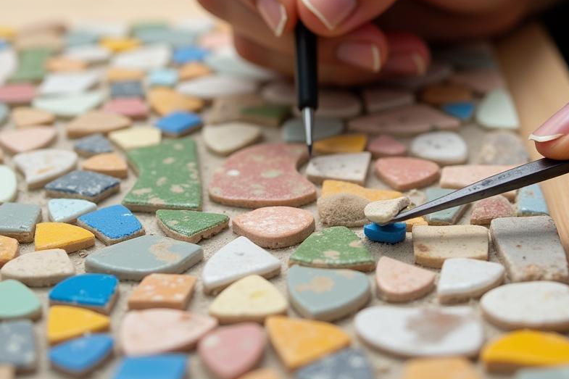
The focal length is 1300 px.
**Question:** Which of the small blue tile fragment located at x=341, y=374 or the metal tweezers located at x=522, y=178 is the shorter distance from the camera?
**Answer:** the small blue tile fragment

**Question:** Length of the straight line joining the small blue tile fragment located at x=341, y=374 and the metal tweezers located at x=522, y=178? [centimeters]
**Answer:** 6.3 cm

